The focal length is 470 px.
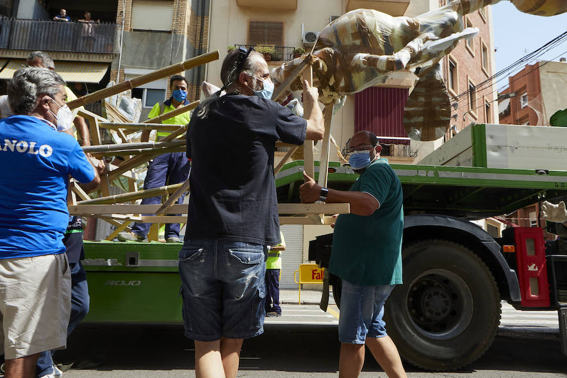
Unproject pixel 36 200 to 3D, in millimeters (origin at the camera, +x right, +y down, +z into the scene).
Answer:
(-1126, 52, 2210)

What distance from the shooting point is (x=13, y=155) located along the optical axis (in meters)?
2.18

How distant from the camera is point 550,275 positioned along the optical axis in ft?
14.6

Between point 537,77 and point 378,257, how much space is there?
31158mm

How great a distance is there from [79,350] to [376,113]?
1439 cm

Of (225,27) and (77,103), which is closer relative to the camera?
(77,103)

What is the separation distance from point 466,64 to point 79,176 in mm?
21776

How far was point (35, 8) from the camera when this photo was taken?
60.5 ft

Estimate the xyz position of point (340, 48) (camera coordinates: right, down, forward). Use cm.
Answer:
(42, -102, 343)

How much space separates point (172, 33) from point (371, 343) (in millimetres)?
17201

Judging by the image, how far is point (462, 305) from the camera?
4.18 meters

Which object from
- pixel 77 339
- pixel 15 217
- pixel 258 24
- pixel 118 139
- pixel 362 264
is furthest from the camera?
pixel 258 24

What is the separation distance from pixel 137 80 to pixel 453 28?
2416 mm

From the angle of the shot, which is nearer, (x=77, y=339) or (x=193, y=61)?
(x=193, y=61)

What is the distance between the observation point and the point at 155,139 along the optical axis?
4.14 m

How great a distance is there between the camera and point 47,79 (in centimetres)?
241

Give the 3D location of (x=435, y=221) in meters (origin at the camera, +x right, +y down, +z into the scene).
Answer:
(1.39, 0.30, 4.26)

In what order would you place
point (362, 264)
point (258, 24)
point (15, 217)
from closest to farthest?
1. point (15, 217)
2. point (362, 264)
3. point (258, 24)

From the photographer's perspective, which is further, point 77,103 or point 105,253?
point 105,253

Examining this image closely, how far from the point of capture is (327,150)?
2.98 meters

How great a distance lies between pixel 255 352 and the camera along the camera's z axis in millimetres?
4919

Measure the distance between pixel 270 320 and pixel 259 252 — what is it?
5838mm

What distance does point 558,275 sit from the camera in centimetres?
455
